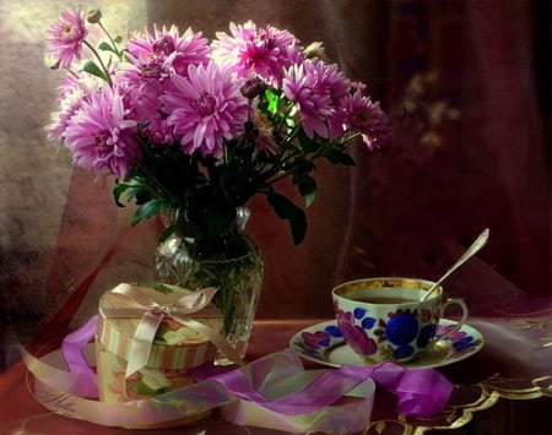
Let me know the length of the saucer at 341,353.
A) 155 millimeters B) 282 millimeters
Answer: A
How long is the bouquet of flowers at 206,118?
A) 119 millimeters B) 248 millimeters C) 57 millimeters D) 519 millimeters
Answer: B
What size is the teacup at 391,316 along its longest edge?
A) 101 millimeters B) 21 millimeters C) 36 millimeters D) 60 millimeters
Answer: A
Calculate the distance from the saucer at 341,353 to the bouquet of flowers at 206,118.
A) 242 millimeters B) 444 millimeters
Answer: A
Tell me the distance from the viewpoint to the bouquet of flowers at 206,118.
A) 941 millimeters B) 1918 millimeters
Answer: A
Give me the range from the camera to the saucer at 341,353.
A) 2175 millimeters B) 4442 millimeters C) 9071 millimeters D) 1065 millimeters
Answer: D
